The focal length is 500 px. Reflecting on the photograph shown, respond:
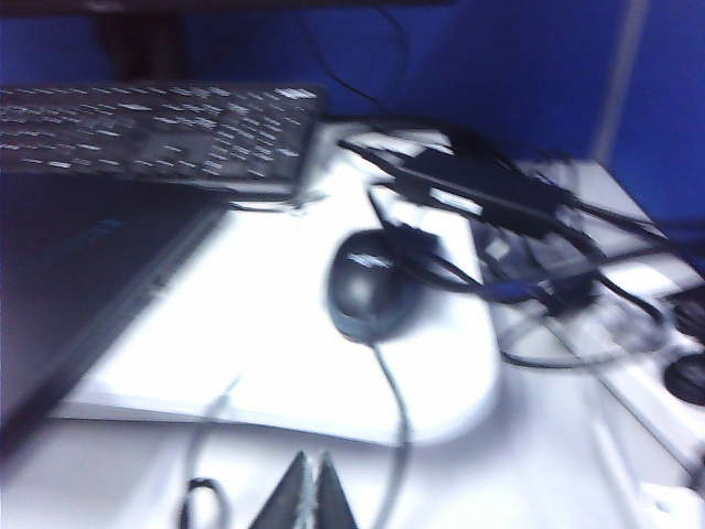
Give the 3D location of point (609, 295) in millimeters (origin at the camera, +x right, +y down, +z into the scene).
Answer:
(148, 20, 298)

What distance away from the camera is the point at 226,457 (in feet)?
0.883

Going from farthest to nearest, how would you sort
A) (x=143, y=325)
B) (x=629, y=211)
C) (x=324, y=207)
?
(x=629, y=211)
(x=324, y=207)
(x=143, y=325)

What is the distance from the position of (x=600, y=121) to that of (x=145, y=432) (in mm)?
603

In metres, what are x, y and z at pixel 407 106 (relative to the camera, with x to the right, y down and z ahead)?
(0.060, -0.194, 0.623)

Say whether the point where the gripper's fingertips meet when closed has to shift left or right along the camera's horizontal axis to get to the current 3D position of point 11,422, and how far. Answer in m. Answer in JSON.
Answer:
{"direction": "left", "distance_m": 0.125}

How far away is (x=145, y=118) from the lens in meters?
0.471

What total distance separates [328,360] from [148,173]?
0.884 ft

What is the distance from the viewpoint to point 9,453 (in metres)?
0.196

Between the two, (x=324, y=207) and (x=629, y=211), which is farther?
(x=629, y=211)

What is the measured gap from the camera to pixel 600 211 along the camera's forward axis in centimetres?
51.0

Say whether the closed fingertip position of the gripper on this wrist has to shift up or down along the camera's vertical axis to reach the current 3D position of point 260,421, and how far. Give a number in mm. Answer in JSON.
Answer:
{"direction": "down", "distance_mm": 36}

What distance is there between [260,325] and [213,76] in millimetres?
444

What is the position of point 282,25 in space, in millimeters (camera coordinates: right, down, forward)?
(-88, -272, 579)

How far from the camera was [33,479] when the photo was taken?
25.8cm

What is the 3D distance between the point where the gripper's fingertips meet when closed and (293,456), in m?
0.187

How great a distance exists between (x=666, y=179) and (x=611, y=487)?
0.353m

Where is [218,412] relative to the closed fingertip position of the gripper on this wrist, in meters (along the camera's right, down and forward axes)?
(-0.056, 0.032, 0.137)

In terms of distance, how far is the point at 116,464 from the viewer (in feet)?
0.876

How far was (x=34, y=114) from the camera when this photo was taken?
0.486 m

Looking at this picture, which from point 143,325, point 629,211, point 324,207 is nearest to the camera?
point 143,325

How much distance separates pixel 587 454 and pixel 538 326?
0.109m

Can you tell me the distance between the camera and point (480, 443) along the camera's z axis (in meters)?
0.276

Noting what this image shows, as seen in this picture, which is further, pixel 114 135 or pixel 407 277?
pixel 114 135

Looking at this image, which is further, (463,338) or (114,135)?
(114,135)

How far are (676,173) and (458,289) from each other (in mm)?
366

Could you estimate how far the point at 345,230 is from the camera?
0.366m
